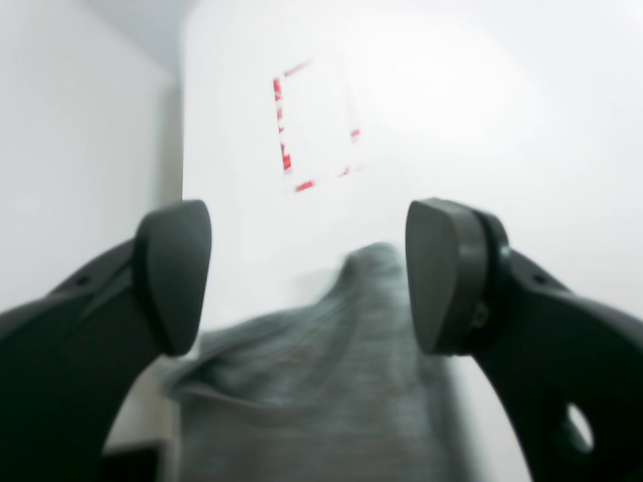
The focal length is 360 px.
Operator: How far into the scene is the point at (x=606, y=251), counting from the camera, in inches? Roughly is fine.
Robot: Around 8 inches
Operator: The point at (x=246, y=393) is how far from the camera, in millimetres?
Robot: Around 298 millimetres
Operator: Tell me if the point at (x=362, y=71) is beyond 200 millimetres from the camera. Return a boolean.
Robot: True
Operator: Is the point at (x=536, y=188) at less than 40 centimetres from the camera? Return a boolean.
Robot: True
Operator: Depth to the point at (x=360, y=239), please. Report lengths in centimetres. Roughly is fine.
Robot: Around 30 centimetres
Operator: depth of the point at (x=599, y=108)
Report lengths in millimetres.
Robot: Around 237 millimetres
